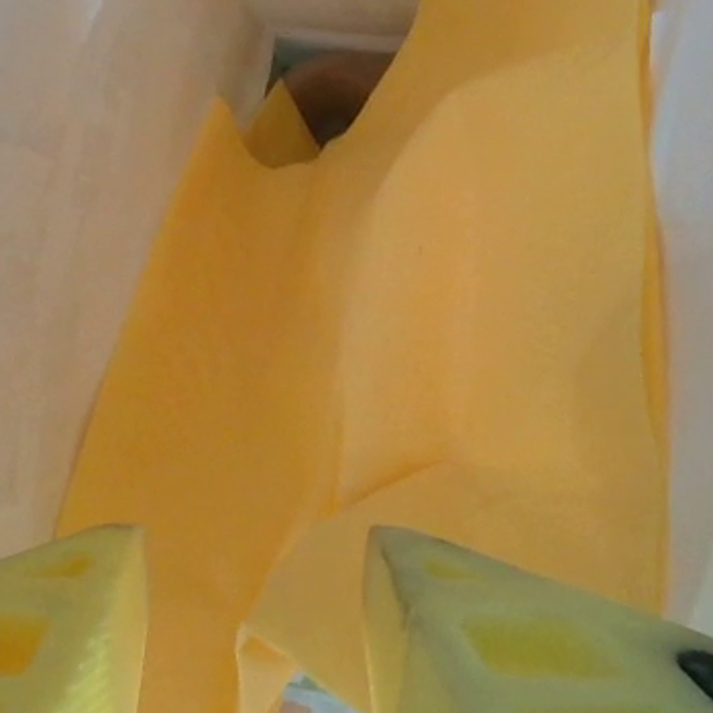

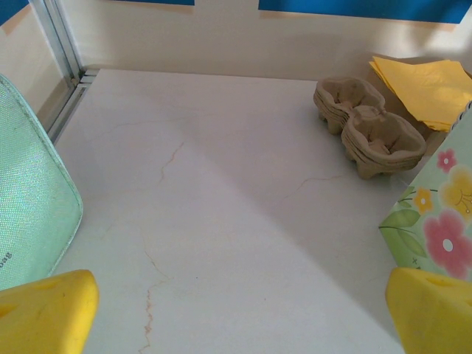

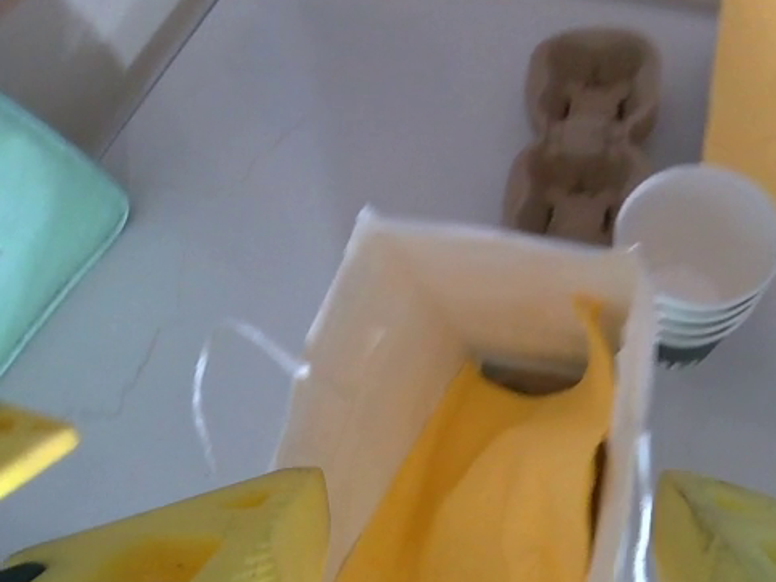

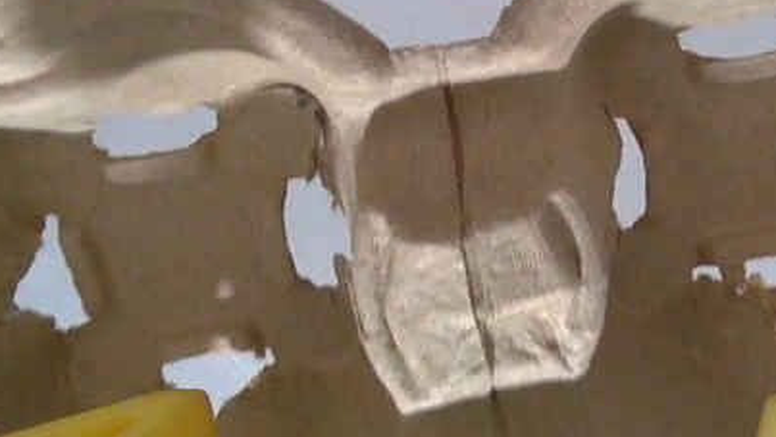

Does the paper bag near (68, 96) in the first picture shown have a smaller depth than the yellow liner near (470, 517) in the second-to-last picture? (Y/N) Y
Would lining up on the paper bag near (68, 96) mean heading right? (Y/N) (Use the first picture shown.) N
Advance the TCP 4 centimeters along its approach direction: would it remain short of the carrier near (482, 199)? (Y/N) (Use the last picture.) N
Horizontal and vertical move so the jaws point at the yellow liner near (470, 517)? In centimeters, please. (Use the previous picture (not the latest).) left by 1; down by 17
